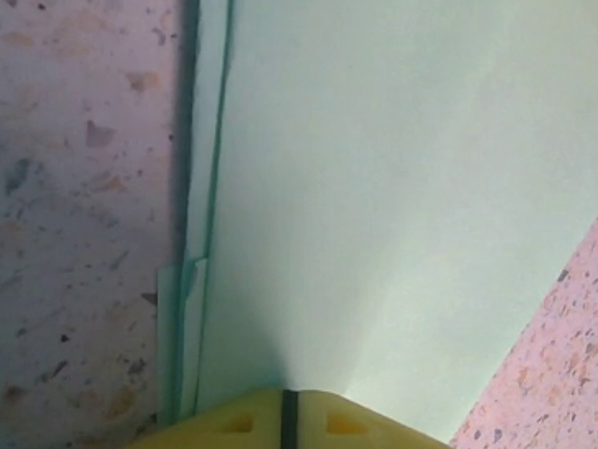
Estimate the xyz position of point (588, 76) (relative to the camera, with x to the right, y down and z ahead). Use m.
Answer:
(0.053, -0.027, 0.117)

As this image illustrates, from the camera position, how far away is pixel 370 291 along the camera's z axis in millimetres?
98

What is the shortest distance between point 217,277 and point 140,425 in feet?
0.070

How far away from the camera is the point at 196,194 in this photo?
76 millimetres

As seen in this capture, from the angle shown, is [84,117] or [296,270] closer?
[84,117]

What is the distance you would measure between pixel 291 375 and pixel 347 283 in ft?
0.051

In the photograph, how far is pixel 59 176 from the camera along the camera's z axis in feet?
0.216

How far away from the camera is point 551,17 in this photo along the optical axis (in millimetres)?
105

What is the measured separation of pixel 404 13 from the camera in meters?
0.085

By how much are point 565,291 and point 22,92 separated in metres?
0.116

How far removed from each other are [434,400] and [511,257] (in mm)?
30

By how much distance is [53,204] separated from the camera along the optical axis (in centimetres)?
6.6

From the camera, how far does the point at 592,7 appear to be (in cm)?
11.1

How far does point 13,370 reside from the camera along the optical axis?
0.069m

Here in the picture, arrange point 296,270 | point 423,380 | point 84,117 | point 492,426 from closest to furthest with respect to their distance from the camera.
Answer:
point 84,117
point 296,270
point 423,380
point 492,426

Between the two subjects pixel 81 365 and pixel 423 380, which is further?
pixel 423 380

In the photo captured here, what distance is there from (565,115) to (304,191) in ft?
0.194

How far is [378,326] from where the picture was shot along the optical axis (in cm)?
10.2

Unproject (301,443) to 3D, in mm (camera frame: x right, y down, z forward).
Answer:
(0, 25, 75)

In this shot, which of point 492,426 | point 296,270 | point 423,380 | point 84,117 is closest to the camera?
point 84,117

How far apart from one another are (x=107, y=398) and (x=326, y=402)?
0.093 feet

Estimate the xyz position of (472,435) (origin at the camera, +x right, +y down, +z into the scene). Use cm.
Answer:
(3.5, 4.2, 13.2)

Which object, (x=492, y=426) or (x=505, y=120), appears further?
(x=492, y=426)
